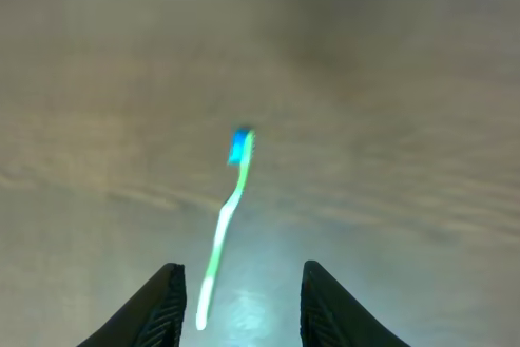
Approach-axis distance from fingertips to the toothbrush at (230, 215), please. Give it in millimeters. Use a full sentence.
Projected onto the approach axis, the distance from the fingertips to the toothbrush at (230, 215) comes to 188 millimeters.
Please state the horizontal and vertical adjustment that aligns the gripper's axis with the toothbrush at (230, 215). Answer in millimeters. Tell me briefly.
The gripper should go 3 millimeters left and 114 millimeters down.
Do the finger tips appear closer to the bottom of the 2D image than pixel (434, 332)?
No.
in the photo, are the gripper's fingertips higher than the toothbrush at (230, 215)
No.
